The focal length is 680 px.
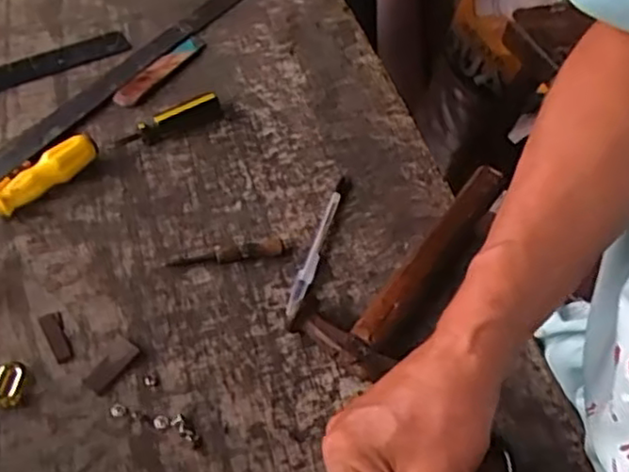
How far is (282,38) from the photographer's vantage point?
0.76 m

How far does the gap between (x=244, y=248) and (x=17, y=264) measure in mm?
185

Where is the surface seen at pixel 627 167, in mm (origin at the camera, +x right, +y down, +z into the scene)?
(163, -36, 359)

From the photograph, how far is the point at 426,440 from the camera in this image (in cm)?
32.6

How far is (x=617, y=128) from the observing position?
352 millimetres

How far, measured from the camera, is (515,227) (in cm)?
35.5

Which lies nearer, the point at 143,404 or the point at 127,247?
the point at 143,404

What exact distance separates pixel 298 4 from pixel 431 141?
95.6 centimetres

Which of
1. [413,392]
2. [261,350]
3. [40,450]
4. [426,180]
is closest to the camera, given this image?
[413,392]

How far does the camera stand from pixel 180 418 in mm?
463

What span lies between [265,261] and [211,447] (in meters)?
0.16

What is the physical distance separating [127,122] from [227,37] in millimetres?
171

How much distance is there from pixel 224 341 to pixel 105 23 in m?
0.45

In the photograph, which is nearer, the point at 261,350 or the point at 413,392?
the point at 413,392

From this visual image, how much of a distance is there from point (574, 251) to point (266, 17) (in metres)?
0.54

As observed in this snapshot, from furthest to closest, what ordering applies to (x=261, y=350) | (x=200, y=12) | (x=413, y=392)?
(x=200, y=12) > (x=261, y=350) > (x=413, y=392)

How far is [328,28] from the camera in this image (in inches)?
30.80

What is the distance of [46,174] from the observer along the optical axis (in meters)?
0.58

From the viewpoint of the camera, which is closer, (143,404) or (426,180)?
(143,404)

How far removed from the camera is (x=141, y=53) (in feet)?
2.37

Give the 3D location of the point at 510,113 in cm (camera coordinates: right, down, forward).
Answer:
(43.5, -27.2, 151.0)

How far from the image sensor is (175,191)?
23.65 inches

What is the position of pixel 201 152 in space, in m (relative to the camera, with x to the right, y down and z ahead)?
(-0.108, -0.080, 0.635)
